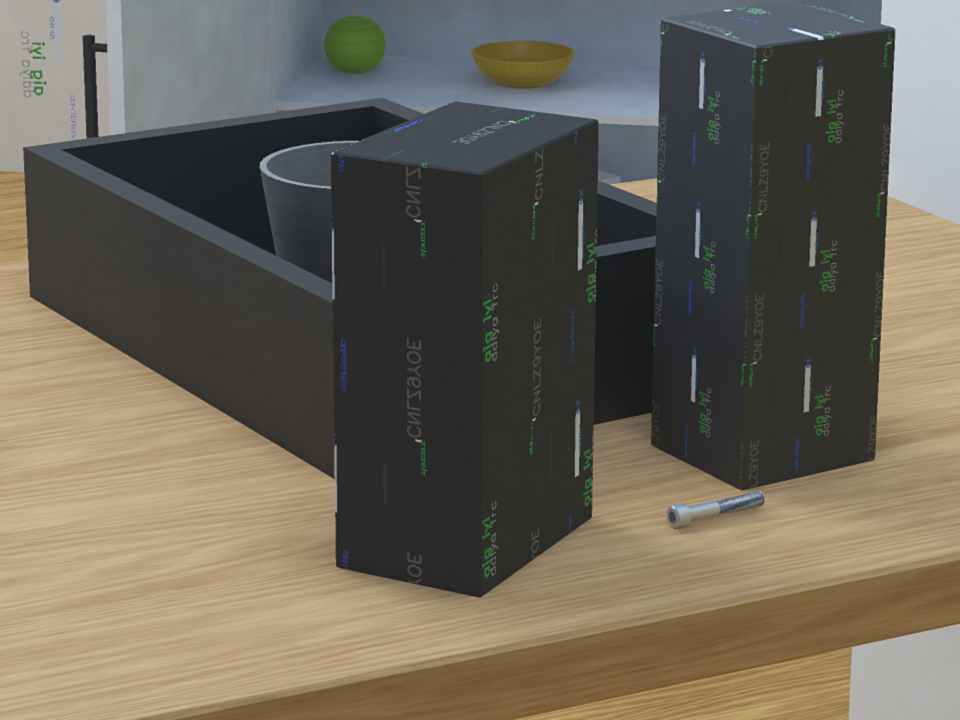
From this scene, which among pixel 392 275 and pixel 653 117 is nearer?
pixel 392 275

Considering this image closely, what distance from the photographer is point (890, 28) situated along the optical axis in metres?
1.176

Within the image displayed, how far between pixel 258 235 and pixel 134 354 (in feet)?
0.517

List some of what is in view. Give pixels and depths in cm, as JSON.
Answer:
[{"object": "bolt", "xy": [712, 508], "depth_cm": 116.4}]

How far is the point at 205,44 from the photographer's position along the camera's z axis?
2796 millimetres

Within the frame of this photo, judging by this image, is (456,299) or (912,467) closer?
(456,299)

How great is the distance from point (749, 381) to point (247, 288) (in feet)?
0.715

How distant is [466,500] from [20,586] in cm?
17.0

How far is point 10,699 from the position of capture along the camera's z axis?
1.007 m

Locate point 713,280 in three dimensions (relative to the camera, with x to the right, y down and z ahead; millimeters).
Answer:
(94, -32, 1191)

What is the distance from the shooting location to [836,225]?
118.8 cm

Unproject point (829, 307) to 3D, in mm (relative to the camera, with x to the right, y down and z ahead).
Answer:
(141, -21, 1198)

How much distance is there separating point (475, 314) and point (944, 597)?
0.223m

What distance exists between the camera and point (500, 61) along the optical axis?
9.880 feet

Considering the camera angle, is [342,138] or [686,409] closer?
[686,409]

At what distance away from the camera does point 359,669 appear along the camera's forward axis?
1032mm

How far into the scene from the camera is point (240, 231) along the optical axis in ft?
4.886

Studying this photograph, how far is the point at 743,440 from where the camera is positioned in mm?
1192
